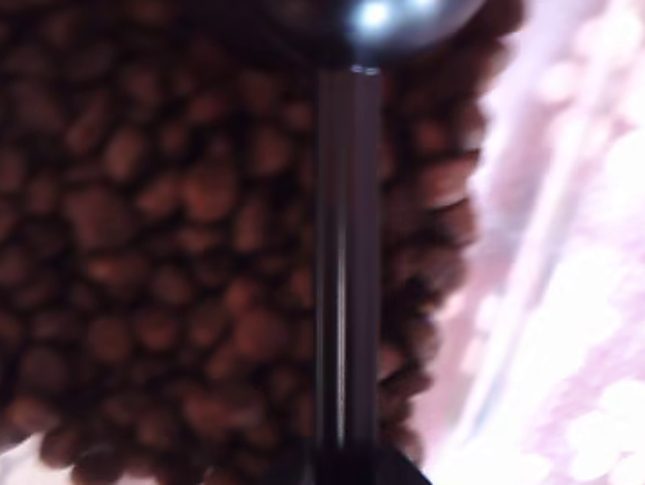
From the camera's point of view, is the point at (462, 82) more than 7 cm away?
yes

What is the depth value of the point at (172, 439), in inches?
about 5.6 in

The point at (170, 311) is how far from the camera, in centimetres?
about 14.3 cm

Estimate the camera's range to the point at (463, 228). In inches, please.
about 5.3 in

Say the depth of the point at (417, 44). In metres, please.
about 0.108 m

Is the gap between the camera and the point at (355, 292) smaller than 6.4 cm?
no

